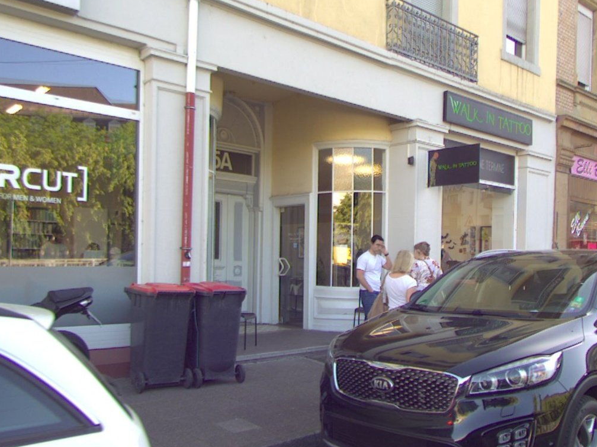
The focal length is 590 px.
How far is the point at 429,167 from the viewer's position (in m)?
10.0

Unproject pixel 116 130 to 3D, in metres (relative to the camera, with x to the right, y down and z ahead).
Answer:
(-2.08, -1.02, 6.83)

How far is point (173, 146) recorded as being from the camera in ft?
22.8

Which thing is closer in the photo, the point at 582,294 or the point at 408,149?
the point at 582,294

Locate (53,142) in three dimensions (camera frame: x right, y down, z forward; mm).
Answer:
(-4553, -1440, 11067)

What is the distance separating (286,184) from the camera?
35.8ft

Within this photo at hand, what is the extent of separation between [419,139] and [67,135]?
249 inches

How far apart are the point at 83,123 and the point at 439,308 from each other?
847 centimetres

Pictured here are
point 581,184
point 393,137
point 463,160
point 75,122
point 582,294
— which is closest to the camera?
point 582,294

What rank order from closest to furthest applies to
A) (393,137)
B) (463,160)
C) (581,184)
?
(463,160) < (393,137) < (581,184)

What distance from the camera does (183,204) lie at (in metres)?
6.95

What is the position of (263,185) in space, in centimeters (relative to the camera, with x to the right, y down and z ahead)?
(-66, -67, 1120)

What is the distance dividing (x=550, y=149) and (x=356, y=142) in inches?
203

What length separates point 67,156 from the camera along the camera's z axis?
10.9m

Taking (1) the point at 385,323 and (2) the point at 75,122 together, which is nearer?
(1) the point at 385,323

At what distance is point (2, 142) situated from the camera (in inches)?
414

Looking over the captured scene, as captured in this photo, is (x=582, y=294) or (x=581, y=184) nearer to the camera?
(x=582, y=294)

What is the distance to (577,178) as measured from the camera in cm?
1346

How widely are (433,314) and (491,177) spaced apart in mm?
7992

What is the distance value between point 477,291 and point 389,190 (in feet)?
15.7

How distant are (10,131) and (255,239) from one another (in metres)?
4.74

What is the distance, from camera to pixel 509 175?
12.2 meters

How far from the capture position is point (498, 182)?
11.9m
